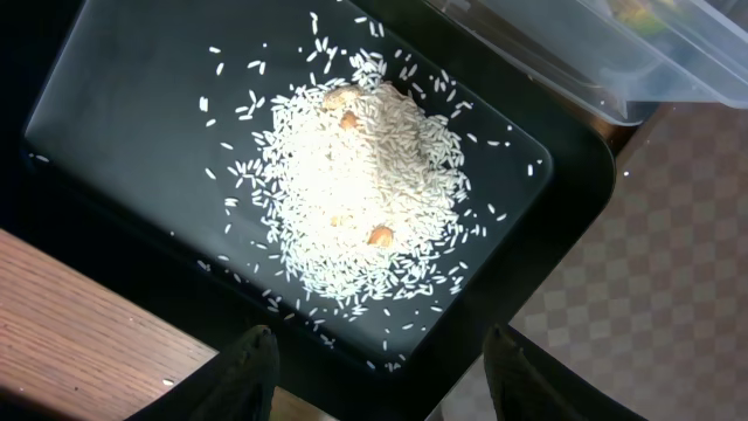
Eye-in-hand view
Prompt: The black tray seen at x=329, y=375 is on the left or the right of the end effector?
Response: left

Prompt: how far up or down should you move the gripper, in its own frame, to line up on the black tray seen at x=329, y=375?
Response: 0.109 m down

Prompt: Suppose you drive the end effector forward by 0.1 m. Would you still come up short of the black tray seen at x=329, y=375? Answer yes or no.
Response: no

